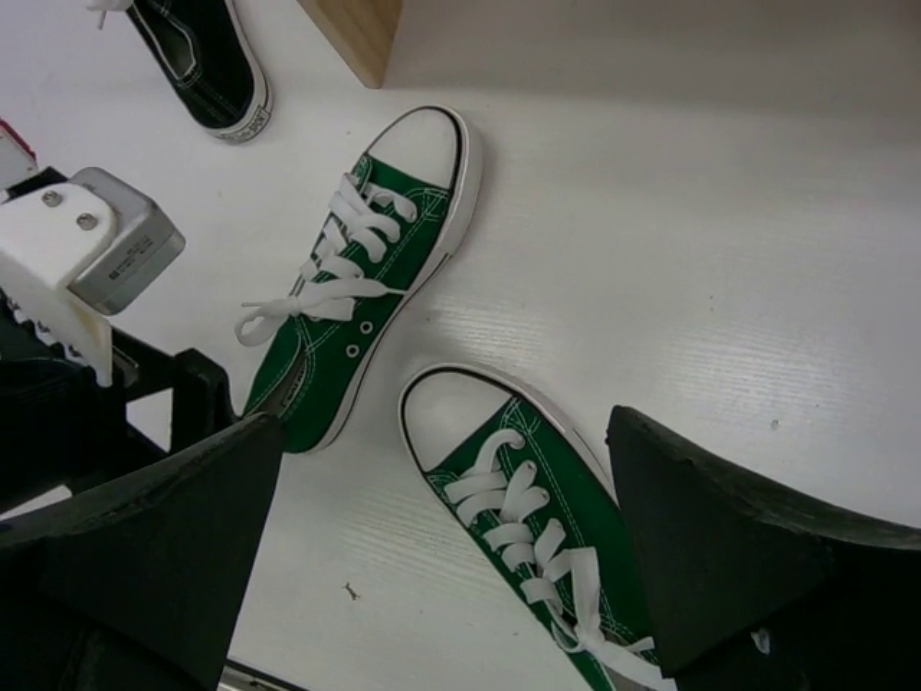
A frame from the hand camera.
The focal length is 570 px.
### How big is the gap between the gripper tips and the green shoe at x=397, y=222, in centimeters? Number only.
24.0

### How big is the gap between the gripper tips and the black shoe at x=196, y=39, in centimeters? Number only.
40.3

